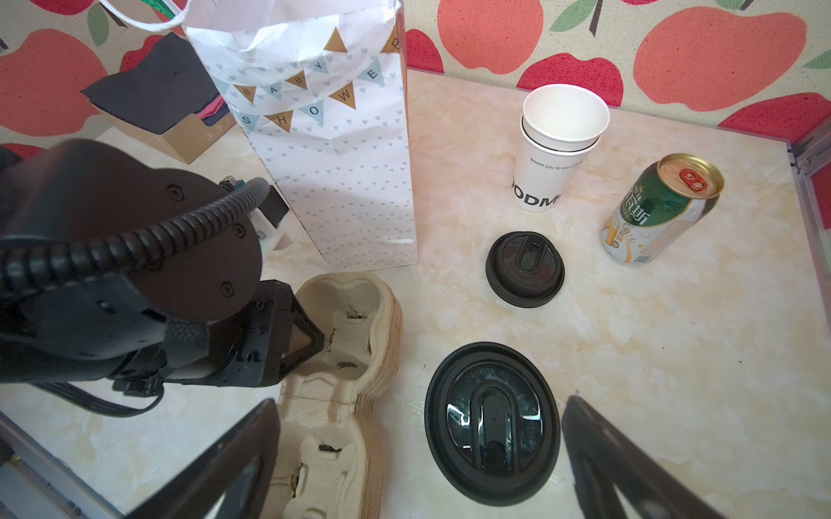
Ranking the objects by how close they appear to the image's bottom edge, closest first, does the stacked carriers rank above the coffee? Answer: No
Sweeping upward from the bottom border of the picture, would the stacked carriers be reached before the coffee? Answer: No
